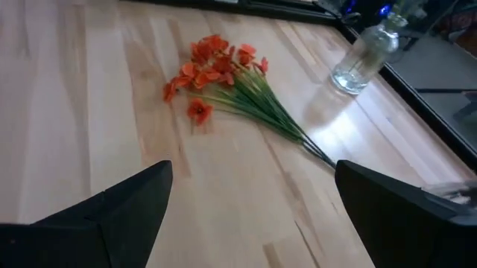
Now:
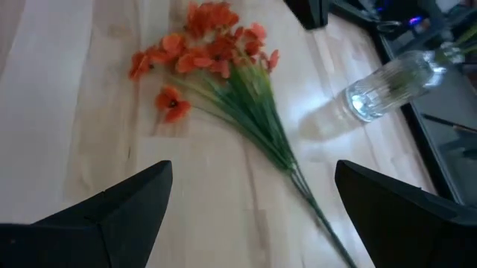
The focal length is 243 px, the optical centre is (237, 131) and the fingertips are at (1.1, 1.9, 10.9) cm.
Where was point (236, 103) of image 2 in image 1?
[244, 100]
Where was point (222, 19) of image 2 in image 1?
[217, 46]
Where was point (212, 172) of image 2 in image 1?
[241, 152]
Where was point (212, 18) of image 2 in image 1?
[211, 47]
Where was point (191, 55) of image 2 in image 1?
[204, 73]
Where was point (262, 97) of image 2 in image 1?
[262, 91]
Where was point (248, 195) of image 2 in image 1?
[274, 164]
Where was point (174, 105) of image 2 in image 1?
[201, 111]
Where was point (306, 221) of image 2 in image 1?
[325, 174]
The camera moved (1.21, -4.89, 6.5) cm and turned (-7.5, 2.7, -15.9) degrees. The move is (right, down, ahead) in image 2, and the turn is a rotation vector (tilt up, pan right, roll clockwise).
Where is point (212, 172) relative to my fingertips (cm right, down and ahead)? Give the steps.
Same point in image 1: (241, 152)
Lens distortion: small
Corrected for the turn = (241, 152) rotated by (7.5, -2.7, 15.9) degrees = (228, 119)
Parallax in y = 119 - 172 = -53 px
Pixels from centre = 119 - 131 = -12 px
Depth = (focal length * move down - pixels from centre * move ahead) / parallax = (243 * (-4.89) - (-12) * 6.5) / (-53) = (-1188.27 - (-78)) / (-53) = -1110.27 / (-53) = 20.9 cm
Right of the camera = (x - centre x) * depth / focal length = (212 - 237) * 20.9 / 243 = -2.2 cm
Down from the camera = (y - centre y) * depth / focal length = (172 - 131) * 20.9 / 243 = 3.5 cm
Offset = (right, down, depth) - fingertips = (-2.2, 3.5, 20.9) - (1.1, 1.9, 10.9) = (-3.3, 1.6, 10.0) cm
Between the fingers? no
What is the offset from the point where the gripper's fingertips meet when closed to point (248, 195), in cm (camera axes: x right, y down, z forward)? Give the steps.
Same point in image 1: (274, 164)
Lens distortion: small
Corrected for the turn = (274, 164) rotated by (7.5, -2.7, 15.9) degrees = (256, 139)
Parallax in y = 139 - 195 = -56 px
Pixels from centre = 139 - 131 = 8 px
Depth = (focal length * move down - pixels from centre * move ahead) / parallax = (243 * (-4.89) - 8 * 6.5) / (-56) = (-1188.27 - 52) / (-56) = -1240.27 / (-56) = 22.1 cm
Right of the camera = (x - centre x) * depth / focal length = (248 - 237) * 22.1 / 243 = 1.0 cm
Down from the camera = (y - centre y) * depth / focal length = (195 - 131) * 22.1 / 243 = 5.8 cm
Offset = (right, down, depth) - fingertips = (1.0, 5.8, 22.1) - (1.1, 1.9, 10.9) = (-0.1, 3.9, 11.2) cm
Between the fingers? no
